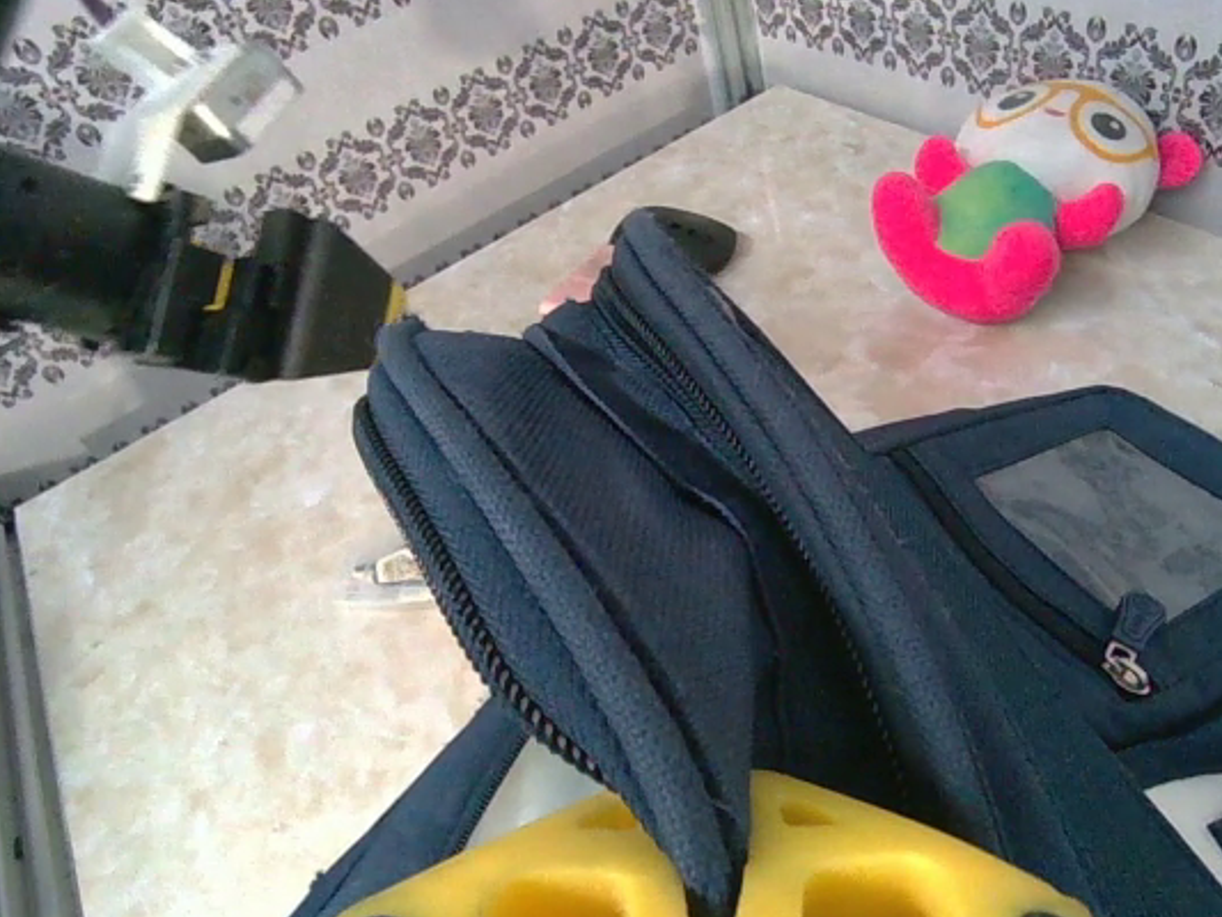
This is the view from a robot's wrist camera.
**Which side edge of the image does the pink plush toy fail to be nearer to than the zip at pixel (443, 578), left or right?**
left

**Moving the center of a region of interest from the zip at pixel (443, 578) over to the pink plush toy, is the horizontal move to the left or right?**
right

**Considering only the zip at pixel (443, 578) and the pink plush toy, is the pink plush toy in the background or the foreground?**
the background

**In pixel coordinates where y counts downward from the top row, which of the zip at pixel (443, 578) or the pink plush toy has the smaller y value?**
the pink plush toy

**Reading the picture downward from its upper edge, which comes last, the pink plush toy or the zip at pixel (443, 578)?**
the zip

